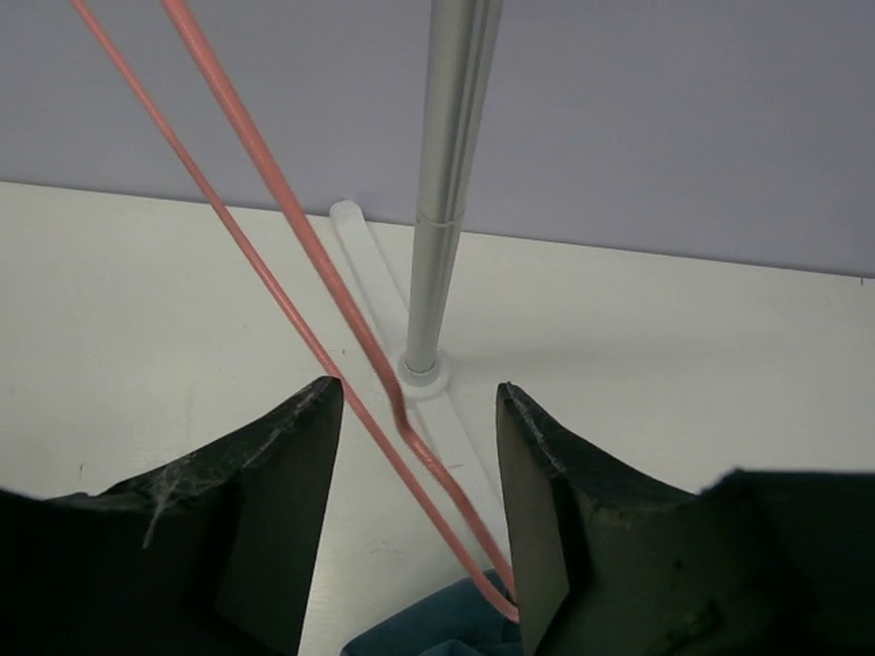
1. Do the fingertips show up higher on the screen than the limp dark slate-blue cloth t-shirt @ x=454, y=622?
yes
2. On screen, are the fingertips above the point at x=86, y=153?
no
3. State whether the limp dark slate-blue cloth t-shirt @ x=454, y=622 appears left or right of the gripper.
right
